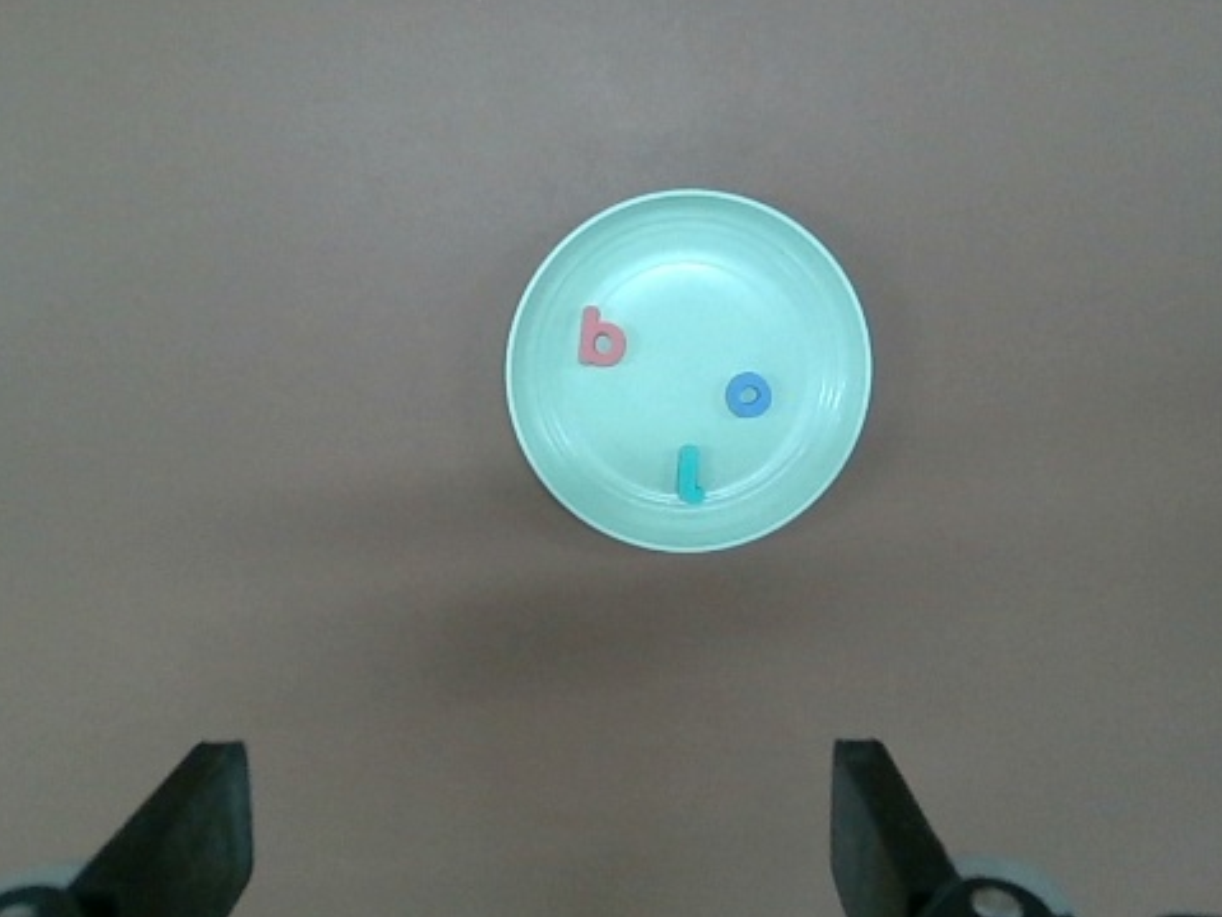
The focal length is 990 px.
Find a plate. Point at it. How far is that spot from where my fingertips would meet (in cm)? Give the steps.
Where the fingertips would meet: at (544, 761), depth ≈ 16.4 cm
Plate: at (691, 365), depth ≈ 55.4 cm
Ahead = object depth − fingertip depth = 55.4 − 16.4 = 39.0 cm
Right of the fingertips ≈ 5.8 cm
Down from the fingertips ≈ -7.5 cm
Distance = √(ahead² + right² + down²) = √(39.0² + 5.8² + (-7.5)²) = 40.1 cm
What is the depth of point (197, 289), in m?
0.548
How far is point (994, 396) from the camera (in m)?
0.564
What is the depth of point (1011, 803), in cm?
59.6
